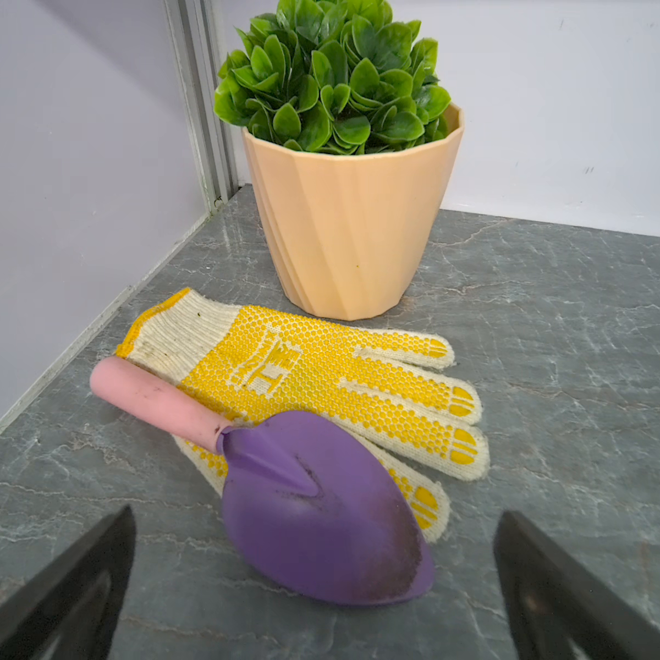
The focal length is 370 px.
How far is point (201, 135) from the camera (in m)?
0.417
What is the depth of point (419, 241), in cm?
24.7
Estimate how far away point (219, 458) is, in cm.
19.4
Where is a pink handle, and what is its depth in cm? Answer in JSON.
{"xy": [135, 390], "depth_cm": 21.6}
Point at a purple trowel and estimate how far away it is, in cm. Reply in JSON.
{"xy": [318, 518], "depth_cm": 16.5}
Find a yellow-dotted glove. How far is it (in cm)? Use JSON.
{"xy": [260, 363], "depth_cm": 24.8}
